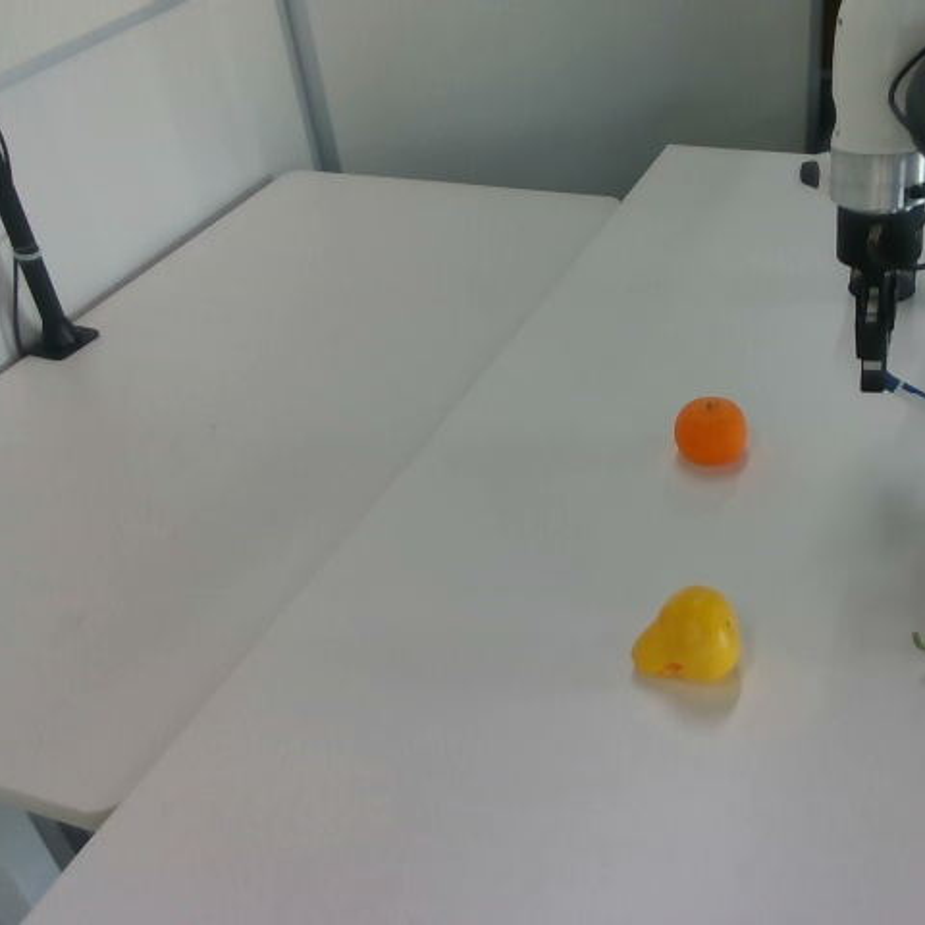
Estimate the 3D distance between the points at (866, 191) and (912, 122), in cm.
10.9
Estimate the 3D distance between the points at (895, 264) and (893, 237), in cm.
2.5
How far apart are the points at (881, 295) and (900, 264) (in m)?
0.03
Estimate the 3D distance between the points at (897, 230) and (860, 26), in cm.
17.1
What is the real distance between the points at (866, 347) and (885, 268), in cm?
7.7
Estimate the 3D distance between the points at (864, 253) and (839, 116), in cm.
11.7
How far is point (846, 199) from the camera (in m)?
1.00
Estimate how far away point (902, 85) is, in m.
0.94
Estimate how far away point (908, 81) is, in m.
0.93
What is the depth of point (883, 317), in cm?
101.2
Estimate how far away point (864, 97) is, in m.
0.95
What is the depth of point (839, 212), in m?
1.03
